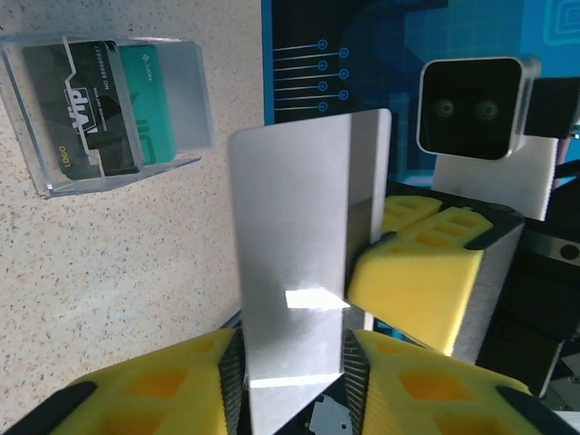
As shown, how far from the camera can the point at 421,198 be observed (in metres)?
0.156

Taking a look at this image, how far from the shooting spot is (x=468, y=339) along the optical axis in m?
0.120

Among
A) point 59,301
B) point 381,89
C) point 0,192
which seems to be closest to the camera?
point 0,192

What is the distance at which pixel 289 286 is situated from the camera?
0.305 feet

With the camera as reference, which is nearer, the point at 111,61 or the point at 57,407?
the point at 57,407

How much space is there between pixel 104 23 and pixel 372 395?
0.349 m

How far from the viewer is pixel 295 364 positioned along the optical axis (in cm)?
10.2

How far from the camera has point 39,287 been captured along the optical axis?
0.826 ft

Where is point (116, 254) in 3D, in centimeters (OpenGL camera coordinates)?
(-15.8, -3.4, -31.9)

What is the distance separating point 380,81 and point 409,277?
1.964 ft

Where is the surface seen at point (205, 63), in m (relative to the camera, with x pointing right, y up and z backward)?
(-0.107, 0.194, -0.444)

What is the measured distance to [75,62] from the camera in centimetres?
23.1

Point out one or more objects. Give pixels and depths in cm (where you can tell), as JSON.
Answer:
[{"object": "clear plastic box", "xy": [109, 113]}, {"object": "silvery credit card", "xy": [294, 227], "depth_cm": 8.8}]

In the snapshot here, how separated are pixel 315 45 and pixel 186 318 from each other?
1.736 ft

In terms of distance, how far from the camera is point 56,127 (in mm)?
244

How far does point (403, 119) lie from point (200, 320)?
47.2 cm

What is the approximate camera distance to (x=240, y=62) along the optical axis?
0.539 m

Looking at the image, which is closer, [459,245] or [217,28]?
[459,245]
